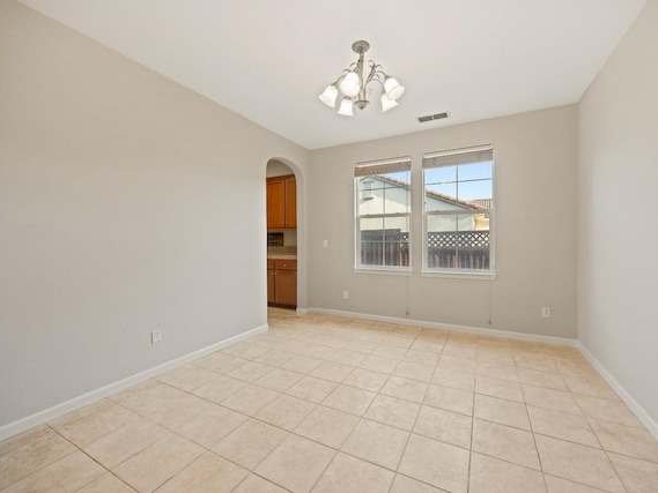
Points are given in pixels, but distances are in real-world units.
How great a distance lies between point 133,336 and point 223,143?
2.15 metres

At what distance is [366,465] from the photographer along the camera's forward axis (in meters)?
1.50

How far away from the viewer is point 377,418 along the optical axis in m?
1.91

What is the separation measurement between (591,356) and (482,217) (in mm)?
1816

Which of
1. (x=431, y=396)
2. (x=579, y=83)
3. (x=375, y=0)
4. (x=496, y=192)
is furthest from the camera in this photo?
(x=496, y=192)

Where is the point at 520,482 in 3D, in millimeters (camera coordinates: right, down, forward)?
(972, 1190, 1359)

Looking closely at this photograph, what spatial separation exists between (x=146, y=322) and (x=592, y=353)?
4219mm

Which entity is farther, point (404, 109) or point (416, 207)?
point (416, 207)

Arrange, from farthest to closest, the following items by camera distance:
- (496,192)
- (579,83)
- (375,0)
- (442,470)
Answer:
(496,192), (579,83), (375,0), (442,470)

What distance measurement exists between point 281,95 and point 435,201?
2.37 m

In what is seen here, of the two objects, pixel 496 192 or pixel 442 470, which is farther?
pixel 496 192

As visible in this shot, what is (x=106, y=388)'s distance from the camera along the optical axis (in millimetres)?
2271

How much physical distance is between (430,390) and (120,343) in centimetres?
257

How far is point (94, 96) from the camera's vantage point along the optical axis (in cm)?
223

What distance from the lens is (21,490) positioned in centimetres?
144

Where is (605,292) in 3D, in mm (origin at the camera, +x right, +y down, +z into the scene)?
(2446, 409, 2344)

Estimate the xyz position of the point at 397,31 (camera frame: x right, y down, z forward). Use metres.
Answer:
(0.51, -1.59, 2.04)

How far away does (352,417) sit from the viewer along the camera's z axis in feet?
6.31

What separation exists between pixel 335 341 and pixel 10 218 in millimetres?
2922

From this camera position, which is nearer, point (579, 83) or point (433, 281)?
point (579, 83)

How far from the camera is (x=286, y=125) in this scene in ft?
12.3

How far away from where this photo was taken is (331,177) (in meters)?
4.57

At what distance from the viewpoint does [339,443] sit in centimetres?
167
